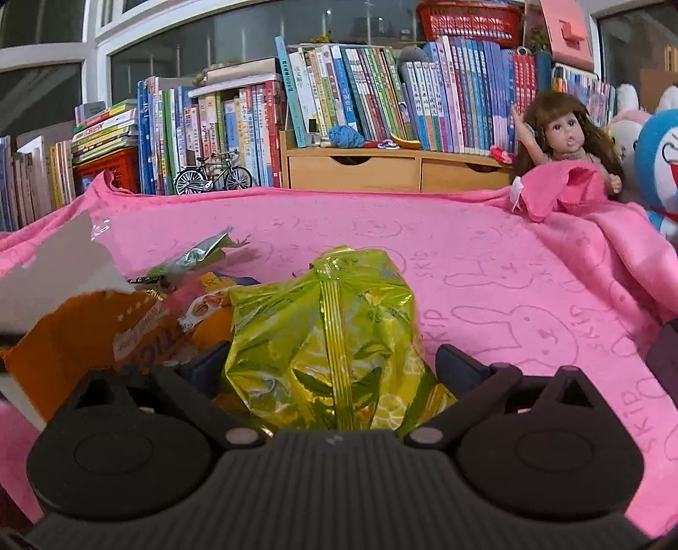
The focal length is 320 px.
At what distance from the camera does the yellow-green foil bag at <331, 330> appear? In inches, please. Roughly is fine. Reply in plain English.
From where the picture was taken, the yellow-green foil bag at <331, 330> is about 5 in away.
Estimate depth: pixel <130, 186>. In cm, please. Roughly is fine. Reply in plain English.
Seen from the camera, pixel <130, 186> lies at a depth of 61 cm.
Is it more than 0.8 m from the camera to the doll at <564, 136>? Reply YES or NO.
NO
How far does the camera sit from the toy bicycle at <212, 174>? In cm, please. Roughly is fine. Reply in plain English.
Along the camera's viewing axis, the toy bicycle at <212, 174> is 62 cm out.
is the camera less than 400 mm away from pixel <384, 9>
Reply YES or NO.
NO
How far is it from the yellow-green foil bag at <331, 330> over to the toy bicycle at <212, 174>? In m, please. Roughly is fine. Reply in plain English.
The actual distance between the yellow-green foil bag at <331, 330> and the toy bicycle at <212, 174> is close to 0.60 m.
